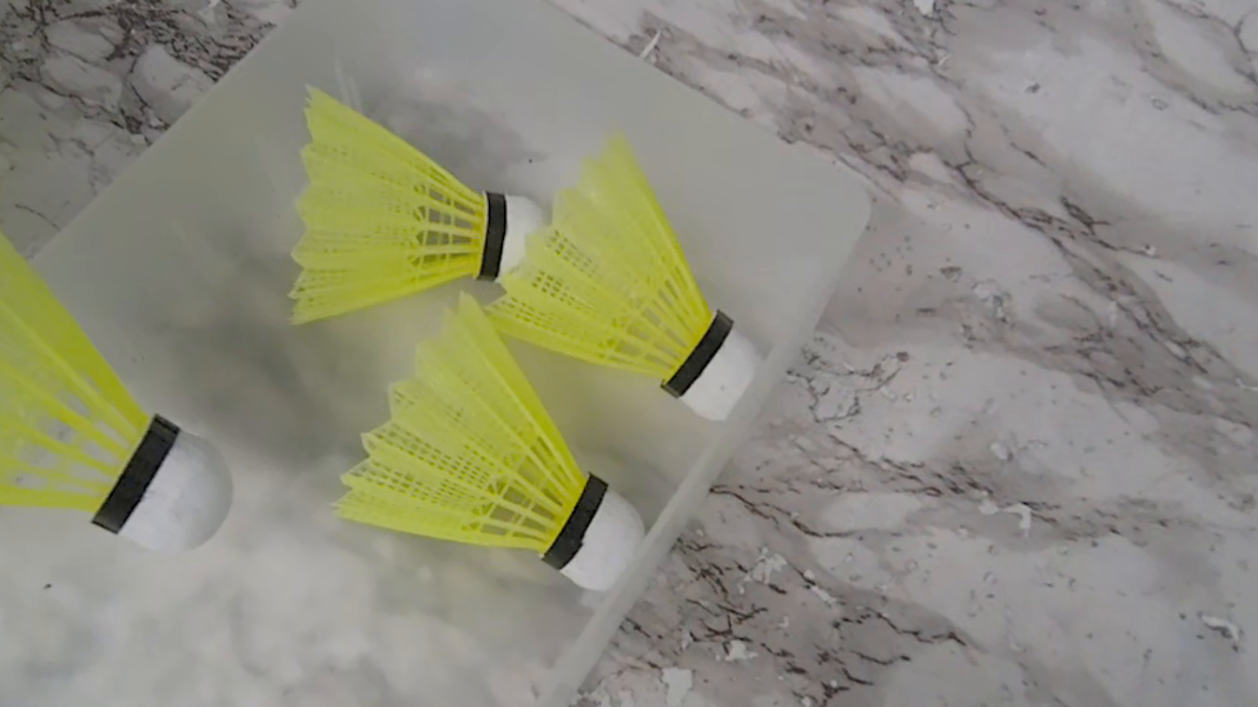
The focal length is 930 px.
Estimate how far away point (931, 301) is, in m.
0.302
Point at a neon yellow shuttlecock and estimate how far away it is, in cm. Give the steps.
Position in the image: (468, 468)
Edges: (390, 399), (641, 535)
Size in pixels = √((641 − 390)² + (535 − 399)²) = 285 px
Real size ≈ 7.4 cm
Distance = focal length × real size / size in pixels = 930 × 7.4 / 285 = 24.1 cm
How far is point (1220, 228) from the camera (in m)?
0.314
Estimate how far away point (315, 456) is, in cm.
27.7
